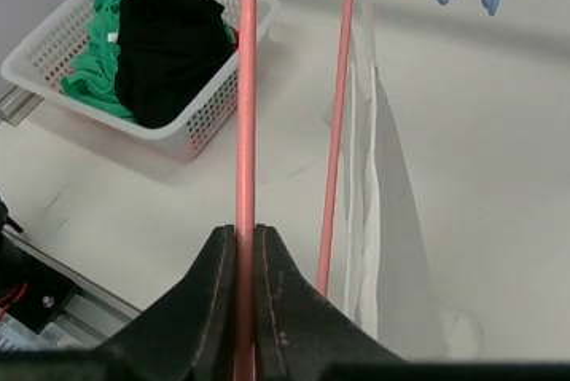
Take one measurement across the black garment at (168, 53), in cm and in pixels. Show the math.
Physical size ≈ 13.4 cm
Edge pixels: (120, 50), (228, 58)
Size in pixels = √((228 − 120)² + (58 − 50)²) = 108 px
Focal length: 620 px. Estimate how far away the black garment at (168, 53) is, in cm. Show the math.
Distance = focal length × physical size ÷ size in pixels = 620 × 13.4 ÷ 108 = 76.9 cm
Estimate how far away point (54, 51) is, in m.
0.930
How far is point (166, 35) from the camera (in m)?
0.756
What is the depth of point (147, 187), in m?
0.805
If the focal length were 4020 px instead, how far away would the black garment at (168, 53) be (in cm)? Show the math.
Distance = focal length × physical size ÷ size in pixels = 4020 × 13.4 ÷ 108 = 498.8 cm
